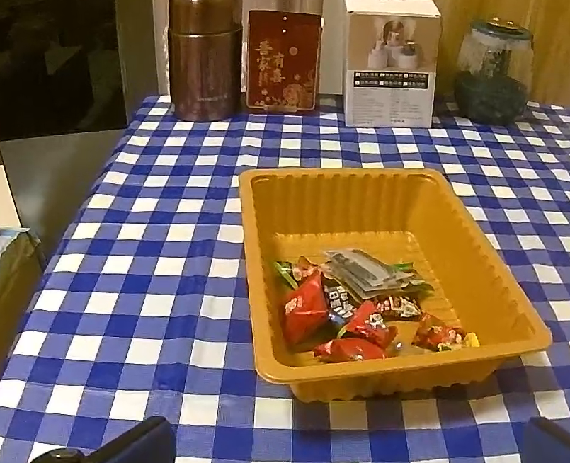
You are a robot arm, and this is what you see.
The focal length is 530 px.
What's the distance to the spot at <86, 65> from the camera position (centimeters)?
92.3
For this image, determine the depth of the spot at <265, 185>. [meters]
0.530
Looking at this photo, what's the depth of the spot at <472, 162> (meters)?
0.696
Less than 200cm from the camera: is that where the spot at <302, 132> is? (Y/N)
Y.
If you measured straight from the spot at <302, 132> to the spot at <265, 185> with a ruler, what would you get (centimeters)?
26.2
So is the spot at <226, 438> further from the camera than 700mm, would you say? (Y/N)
N.
